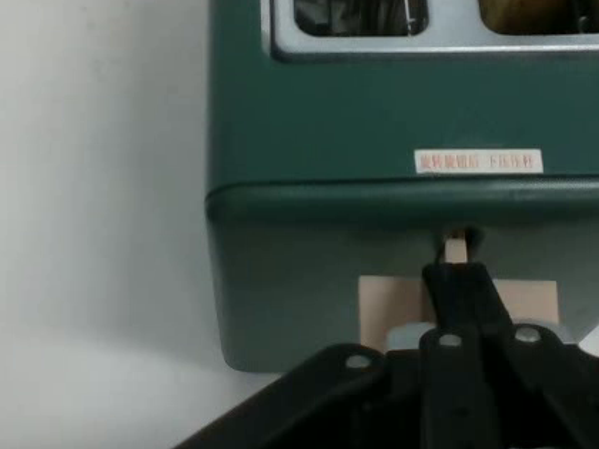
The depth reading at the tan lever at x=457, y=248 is 20.5 cm.
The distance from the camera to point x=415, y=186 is 19.6 cm.
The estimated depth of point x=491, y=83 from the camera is 20.7 cm.
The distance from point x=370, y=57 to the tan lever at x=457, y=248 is 5.1 cm.
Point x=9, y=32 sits 39.8 cm from the camera.
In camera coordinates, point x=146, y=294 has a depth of 35.1 cm.
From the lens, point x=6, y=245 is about 35.7 cm away.
